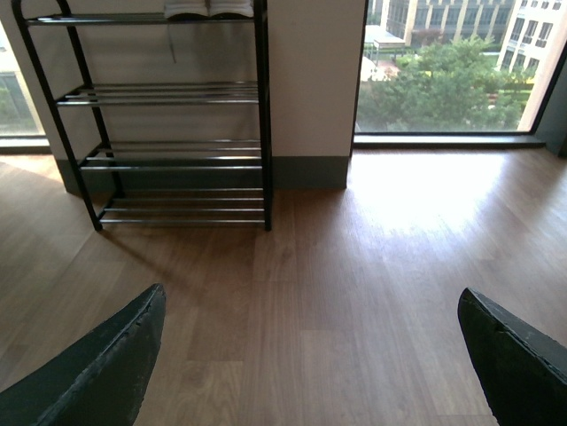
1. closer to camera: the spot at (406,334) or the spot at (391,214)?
spot at (406,334)
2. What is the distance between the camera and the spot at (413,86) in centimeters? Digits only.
140.4
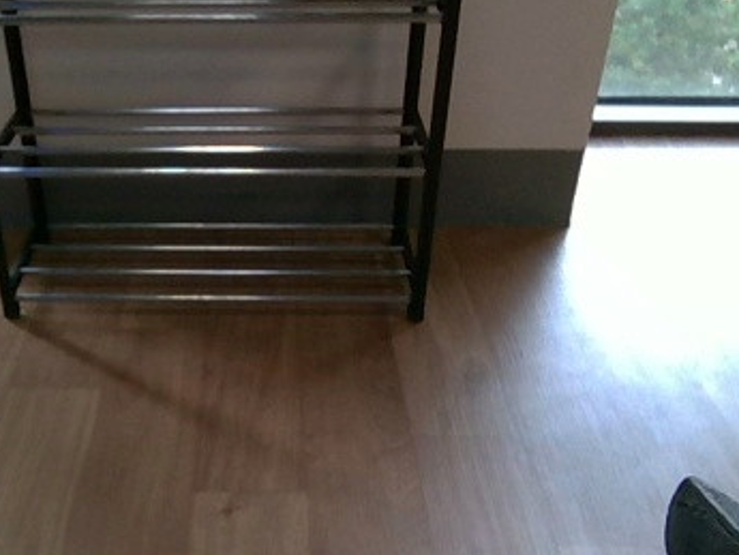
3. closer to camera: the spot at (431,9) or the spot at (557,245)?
spot at (431,9)
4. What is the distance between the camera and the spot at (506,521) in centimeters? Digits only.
78.0
